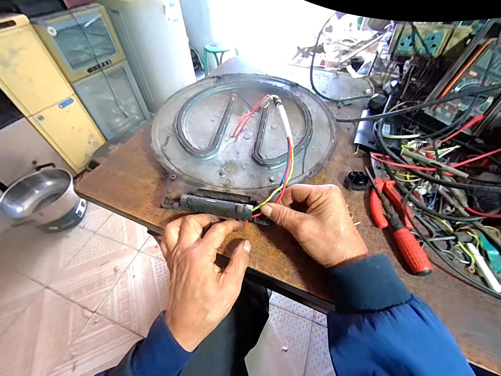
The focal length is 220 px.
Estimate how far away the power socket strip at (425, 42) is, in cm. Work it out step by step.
Edges: (393, 33), (469, 34)
Real span across the view ≈ 16.1 cm
Span in pixels = sqrt((469 - 393)^2 + (34 - 33)^2) = 76 px
Distance = focal length * real span / span in pixels = 220 * 16.1 / 76 = 46.6 cm
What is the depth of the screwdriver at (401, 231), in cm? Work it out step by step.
Edges: (365, 170), (432, 267)
Real span across the view ≈ 16.7 cm
Span in pixels = sqrt((432 - 365)^2 + (267 - 170)^2) = 118 px
Distance = focal length * real span / span in pixels = 220 * 16.7 / 118 = 31.1 cm
